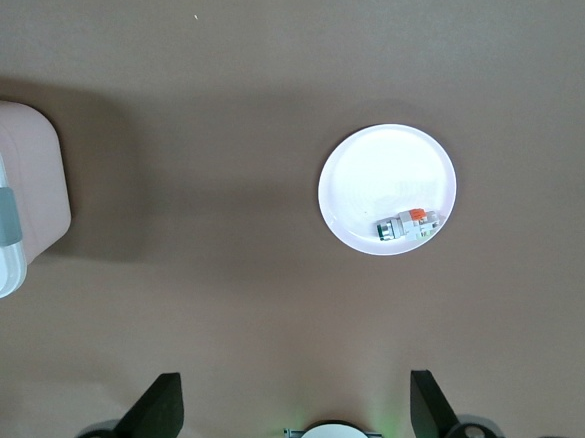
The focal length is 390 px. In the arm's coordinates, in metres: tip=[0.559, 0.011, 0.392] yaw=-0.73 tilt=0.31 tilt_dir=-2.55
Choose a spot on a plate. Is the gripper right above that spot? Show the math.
Plate: at (390, 170)
Where the gripper would land: (333, 164)
Offset right in the image ≈ 0.076 m
Offset up in the image ≈ -0.008 m
Image right, in the arm's axes = (cos(yaw), sin(yaw)) = (cos(-0.73), sin(-0.73)) = (0.745, -0.667)
Image up, in the arm's axes = (-sin(yaw), cos(yaw)) = (0.667, 0.745)
Move = offset right × image right + offset up × image up = 0.076 × (0.745, -0.667) + (-0.008) × (0.667, 0.745) = (0.051, -0.057) m
Target = tip + move = (0.559, 0.011) + (0.051, -0.057) = (0.610, -0.046) m
Length of the move = √(0.051² + (-0.057)²) = 0.076 m
Lined up (within 0.02 m)? 0.076 ≥ 0.02, so no
